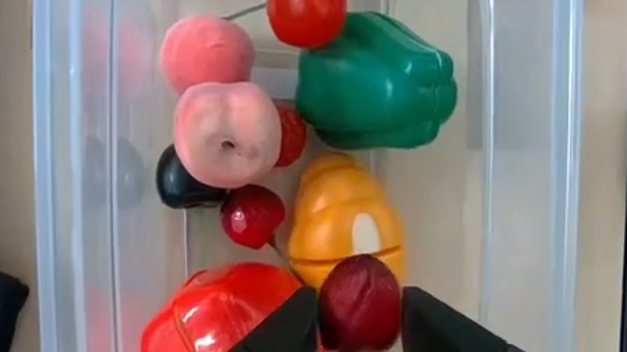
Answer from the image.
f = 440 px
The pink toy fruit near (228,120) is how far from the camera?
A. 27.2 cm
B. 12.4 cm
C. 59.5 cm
B
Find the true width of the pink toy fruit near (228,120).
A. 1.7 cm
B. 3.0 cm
B
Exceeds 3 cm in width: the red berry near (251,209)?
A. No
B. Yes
A
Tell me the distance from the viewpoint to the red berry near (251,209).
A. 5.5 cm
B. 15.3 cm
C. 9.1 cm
B
